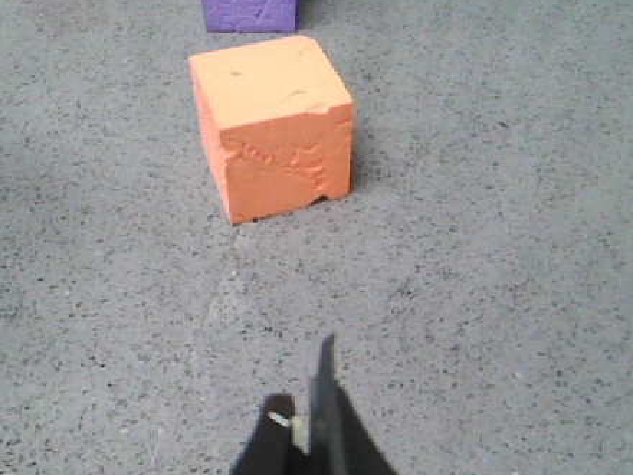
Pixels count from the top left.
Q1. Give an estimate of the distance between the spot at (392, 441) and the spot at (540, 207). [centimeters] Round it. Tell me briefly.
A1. The estimated distance from the spot at (540, 207) to the spot at (392, 441) is 15 centimeters.

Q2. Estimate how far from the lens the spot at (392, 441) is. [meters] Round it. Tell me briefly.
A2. In this image, the depth of the spot at (392, 441) is roughly 0.27 meters.

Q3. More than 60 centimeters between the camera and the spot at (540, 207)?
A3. no

